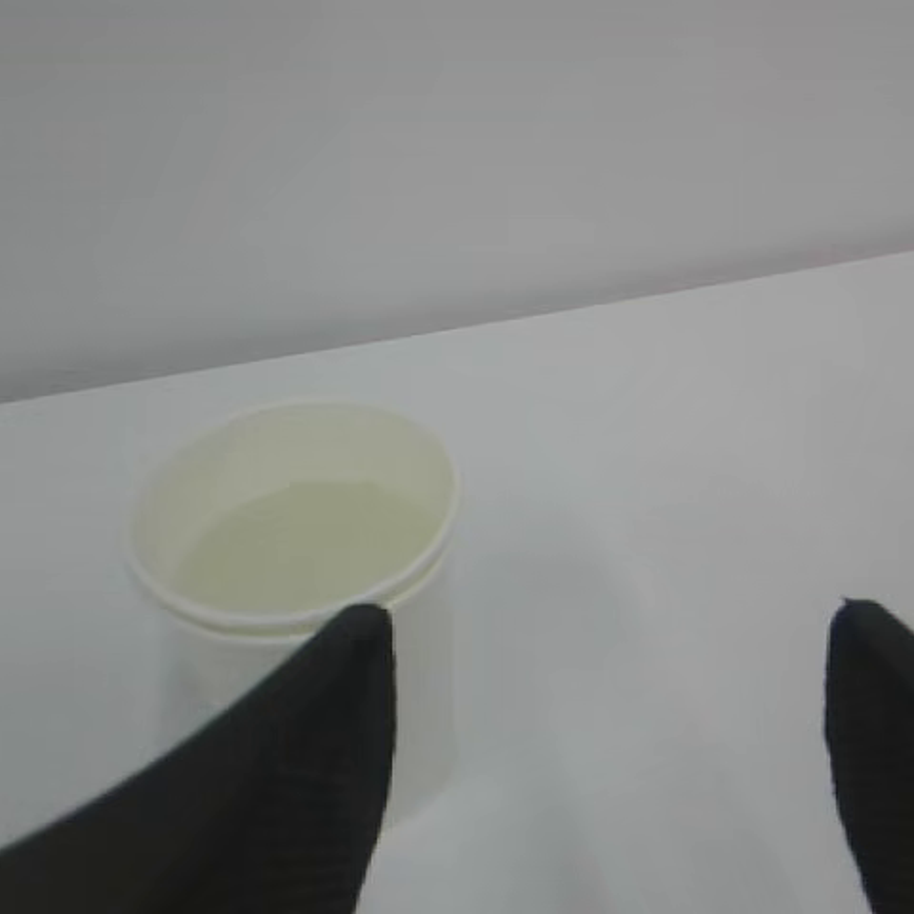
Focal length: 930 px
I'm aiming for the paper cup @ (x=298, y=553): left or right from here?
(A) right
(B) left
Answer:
B
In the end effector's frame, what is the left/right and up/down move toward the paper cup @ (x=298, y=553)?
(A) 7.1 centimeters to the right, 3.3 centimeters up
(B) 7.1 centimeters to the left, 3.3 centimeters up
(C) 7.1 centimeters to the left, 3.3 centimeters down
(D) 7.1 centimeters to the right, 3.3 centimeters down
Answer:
C
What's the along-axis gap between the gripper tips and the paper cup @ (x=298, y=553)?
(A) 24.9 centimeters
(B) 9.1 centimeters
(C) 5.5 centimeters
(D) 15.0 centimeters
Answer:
B
